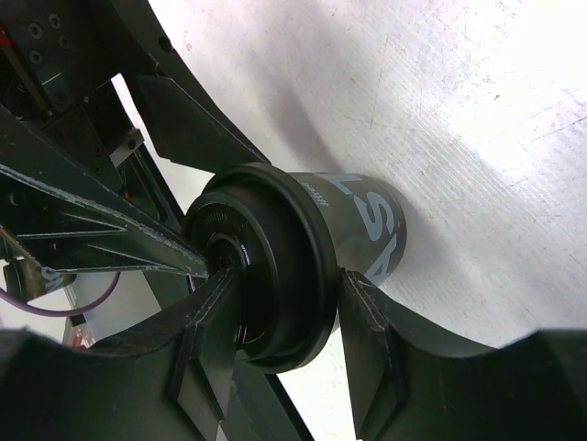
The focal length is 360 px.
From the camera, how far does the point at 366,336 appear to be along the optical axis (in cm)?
9.1

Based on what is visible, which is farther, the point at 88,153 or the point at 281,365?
the point at 88,153

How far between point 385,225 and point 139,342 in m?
0.132

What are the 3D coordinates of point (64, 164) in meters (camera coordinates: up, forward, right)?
(0.019, 0.127, -0.081)

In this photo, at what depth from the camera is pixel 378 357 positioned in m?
0.079

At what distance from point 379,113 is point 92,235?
158 millimetres

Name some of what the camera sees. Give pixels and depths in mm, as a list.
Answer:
- takeout coffee (371, 220): 168 mm

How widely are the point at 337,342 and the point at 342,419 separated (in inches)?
2.53

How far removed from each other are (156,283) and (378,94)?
1.222 feet

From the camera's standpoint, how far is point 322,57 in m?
0.222

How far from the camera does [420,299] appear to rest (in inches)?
8.20

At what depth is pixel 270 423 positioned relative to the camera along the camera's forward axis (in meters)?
0.343

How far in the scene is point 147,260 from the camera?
0.153m

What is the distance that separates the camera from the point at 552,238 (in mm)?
158

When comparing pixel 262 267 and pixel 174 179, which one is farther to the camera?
pixel 174 179

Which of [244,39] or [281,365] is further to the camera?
[244,39]

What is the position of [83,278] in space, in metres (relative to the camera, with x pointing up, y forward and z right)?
(-0.115, 0.690, -0.402)

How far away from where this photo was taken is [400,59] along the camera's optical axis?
189 mm
